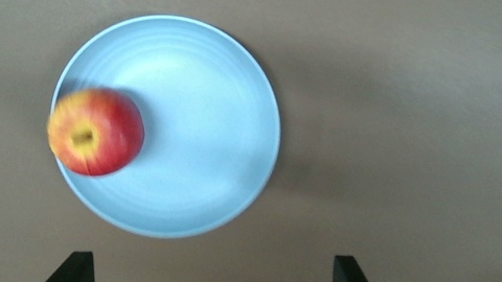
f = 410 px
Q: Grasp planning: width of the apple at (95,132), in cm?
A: It measures about 7.6 cm.
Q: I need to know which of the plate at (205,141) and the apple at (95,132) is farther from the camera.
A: I'd go with the plate.
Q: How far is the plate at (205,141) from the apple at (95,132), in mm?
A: 99 mm or so.
